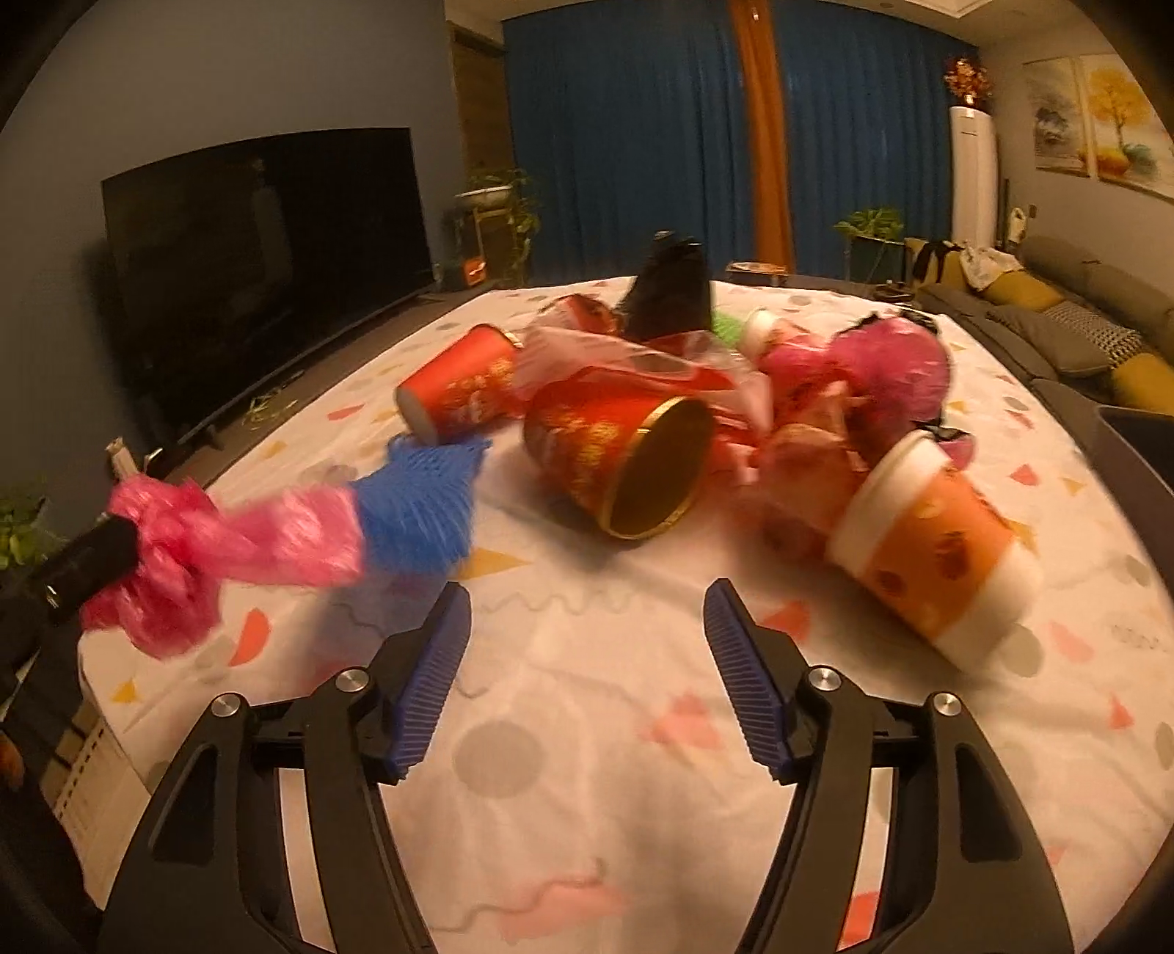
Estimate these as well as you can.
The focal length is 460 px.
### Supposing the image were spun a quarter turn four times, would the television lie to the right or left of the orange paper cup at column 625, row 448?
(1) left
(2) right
1

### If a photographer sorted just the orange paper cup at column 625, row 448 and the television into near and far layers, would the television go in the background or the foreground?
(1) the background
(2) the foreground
1

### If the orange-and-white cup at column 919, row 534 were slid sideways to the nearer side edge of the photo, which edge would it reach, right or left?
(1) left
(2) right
2

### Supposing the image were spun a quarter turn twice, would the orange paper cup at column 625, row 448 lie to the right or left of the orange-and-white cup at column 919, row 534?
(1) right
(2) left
1

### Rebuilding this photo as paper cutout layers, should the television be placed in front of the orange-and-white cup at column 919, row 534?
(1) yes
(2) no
2

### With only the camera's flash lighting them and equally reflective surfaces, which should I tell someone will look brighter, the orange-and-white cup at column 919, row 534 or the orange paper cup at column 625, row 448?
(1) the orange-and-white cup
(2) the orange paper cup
1

